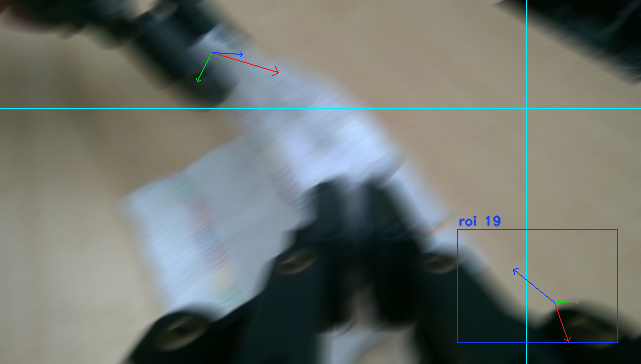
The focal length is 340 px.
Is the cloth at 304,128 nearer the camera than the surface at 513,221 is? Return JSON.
{"estimate": true}
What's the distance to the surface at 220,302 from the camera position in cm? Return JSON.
{"estimate_cm": 16.3}
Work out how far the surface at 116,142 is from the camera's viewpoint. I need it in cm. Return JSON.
{"estimate_cm": 21.8}
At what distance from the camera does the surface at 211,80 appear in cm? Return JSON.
{"estimate_cm": 12.9}
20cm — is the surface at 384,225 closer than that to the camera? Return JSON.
{"estimate": true}
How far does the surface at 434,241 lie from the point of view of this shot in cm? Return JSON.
{"estimate_cm": 19.1}
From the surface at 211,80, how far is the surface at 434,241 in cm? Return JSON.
{"estimate_cm": 14.2}
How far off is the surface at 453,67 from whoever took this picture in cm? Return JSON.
{"estimate_cm": 29.4}
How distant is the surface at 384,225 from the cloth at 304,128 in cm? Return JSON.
{"estimate_cm": 5.1}
